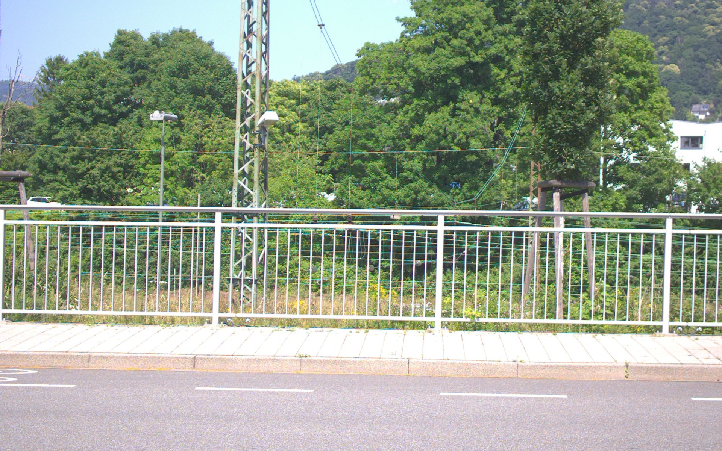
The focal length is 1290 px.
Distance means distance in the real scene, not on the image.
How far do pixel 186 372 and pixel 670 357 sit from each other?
4.60 m

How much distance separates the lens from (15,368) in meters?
11.9

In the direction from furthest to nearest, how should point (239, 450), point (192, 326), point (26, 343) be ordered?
point (192, 326), point (26, 343), point (239, 450)

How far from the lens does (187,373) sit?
1185 cm

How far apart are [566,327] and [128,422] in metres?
7.35

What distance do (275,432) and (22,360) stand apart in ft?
14.8

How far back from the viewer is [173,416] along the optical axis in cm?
914

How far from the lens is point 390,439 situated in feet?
27.1

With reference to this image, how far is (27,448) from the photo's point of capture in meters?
7.78

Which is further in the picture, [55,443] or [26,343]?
[26,343]

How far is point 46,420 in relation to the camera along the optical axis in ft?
29.0

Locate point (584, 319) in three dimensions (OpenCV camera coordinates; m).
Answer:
(2.76, 1.19, 15.74)

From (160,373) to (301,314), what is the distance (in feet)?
12.2

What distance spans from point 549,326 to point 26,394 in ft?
22.0

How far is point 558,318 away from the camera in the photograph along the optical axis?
1554 centimetres

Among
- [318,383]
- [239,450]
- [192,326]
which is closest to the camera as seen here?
[239,450]

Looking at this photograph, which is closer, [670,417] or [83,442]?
[83,442]

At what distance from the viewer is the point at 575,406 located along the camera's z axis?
994 centimetres

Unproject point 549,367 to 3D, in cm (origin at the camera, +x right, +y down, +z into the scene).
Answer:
(176, 134, 1185)

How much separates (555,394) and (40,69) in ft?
29.3

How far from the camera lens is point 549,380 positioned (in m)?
11.8

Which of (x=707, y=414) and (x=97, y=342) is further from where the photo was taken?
(x=97, y=342)

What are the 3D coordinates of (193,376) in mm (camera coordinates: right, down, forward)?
(-1474, 1384, 11516)
